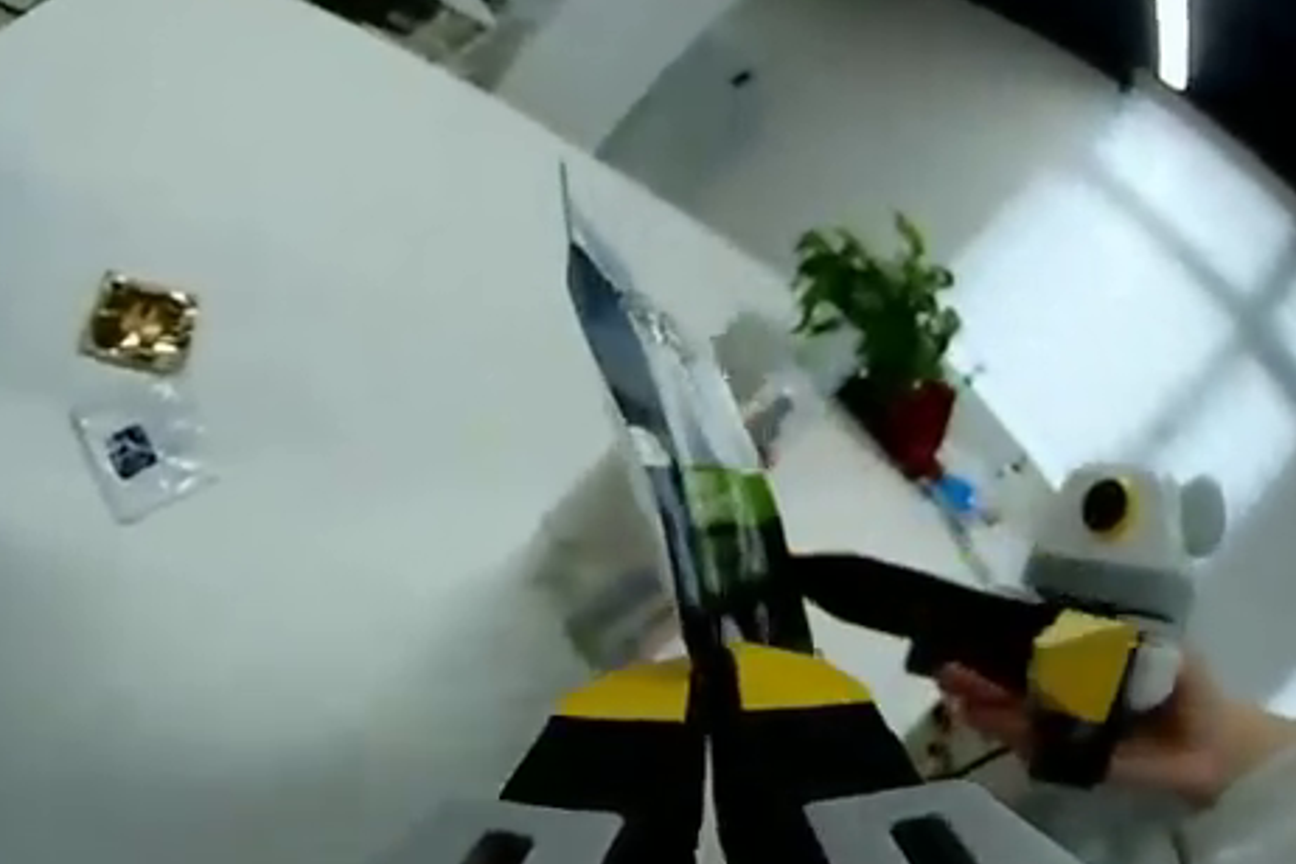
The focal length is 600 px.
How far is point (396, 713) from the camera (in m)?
0.193
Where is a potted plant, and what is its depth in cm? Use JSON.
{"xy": [856, 293], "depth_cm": 102.5}
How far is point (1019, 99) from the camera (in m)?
2.366
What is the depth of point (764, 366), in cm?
27.3
